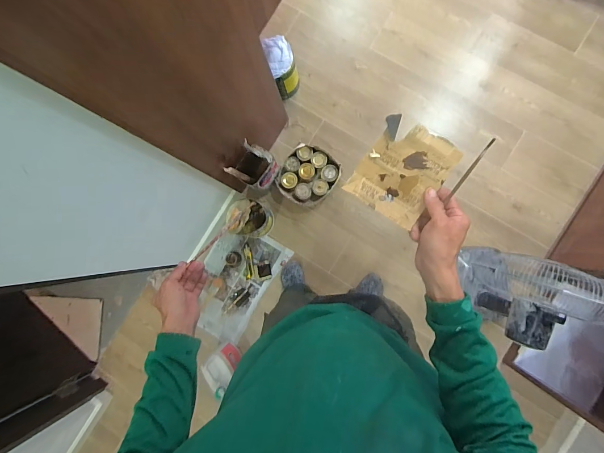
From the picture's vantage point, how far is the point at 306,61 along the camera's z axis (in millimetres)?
1522

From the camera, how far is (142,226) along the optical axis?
3.498ft

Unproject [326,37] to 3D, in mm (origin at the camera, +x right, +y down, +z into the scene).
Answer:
(115, -902, 1524)

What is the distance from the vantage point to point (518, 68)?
57.42 inches

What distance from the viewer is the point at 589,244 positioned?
1225 millimetres

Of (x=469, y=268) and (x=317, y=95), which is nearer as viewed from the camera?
(x=469, y=268)

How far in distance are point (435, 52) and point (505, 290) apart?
42.90 inches

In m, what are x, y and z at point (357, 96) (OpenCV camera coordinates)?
(0.264, -0.615, 1.505)

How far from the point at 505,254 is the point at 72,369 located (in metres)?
1.869

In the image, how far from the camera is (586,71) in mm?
1357

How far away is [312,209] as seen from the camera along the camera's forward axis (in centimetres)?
146.3

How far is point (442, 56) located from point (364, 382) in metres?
1.546

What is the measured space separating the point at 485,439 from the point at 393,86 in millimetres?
1440

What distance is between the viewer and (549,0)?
141.0 centimetres

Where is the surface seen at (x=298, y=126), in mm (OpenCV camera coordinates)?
(-18, -475, 1513)

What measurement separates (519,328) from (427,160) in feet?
2.616

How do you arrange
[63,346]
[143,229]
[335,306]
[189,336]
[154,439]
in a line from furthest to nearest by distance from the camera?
1. [63,346]
2. [143,229]
3. [335,306]
4. [189,336]
5. [154,439]

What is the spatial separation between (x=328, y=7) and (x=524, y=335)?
1.584m

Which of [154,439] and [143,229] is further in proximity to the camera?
[143,229]

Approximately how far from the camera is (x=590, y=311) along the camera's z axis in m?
1.219

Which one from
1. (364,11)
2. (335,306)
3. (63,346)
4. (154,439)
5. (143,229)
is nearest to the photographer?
(154,439)

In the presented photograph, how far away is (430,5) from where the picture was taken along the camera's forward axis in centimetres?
147.5

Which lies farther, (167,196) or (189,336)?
(167,196)
